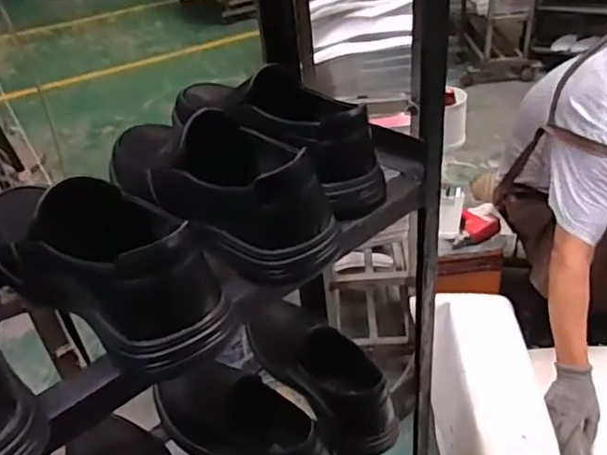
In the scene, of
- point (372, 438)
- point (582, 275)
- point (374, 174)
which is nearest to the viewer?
point (374, 174)

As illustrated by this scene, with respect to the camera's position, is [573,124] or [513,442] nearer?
[513,442]

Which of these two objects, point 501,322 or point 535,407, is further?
point 501,322

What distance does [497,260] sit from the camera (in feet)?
4.911

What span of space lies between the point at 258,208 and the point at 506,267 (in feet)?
4.542

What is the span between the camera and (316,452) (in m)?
0.567

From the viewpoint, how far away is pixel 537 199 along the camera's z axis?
144.8 centimetres

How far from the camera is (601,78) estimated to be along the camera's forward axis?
1.207m

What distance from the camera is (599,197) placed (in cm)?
116.4

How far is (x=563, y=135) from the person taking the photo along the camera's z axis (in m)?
1.256

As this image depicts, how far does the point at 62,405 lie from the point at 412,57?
35.98 inches

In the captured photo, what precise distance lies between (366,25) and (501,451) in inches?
33.58

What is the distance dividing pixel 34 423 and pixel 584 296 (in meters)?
1.079

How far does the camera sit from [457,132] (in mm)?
1116

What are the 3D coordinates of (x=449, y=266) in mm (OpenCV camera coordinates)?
(373, 101, 1467)

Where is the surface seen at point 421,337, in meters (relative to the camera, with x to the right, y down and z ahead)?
(0.135, 0.127, 0.655)

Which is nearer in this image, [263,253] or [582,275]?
[263,253]

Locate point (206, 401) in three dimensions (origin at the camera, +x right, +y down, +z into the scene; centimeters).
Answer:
(-10.8, 19.4, 63.8)

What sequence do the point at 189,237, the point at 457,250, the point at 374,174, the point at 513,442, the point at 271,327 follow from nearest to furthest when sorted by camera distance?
1. the point at 189,237
2. the point at 374,174
3. the point at 271,327
4. the point at 513,442
5. the point at 457,250

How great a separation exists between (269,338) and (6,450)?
459 mm

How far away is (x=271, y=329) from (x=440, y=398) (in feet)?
2.167

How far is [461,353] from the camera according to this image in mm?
1190

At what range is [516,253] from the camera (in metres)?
1.653
